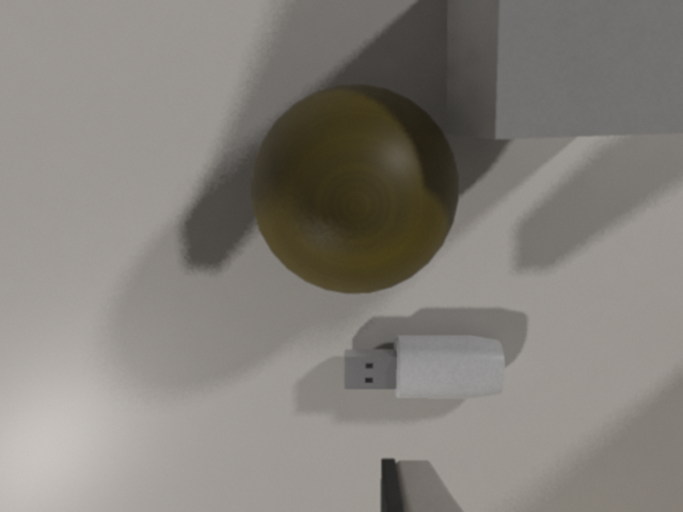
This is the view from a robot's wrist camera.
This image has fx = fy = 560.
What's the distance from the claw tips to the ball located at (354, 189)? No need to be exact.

Approx. 0.06 m

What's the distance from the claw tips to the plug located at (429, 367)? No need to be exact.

Approx. 0.06 m

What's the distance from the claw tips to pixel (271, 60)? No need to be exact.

Approx. 0.09 m

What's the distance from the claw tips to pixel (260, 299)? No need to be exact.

Approx. 0.05 m

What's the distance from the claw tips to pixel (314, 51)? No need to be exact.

Approx. 0.09 m

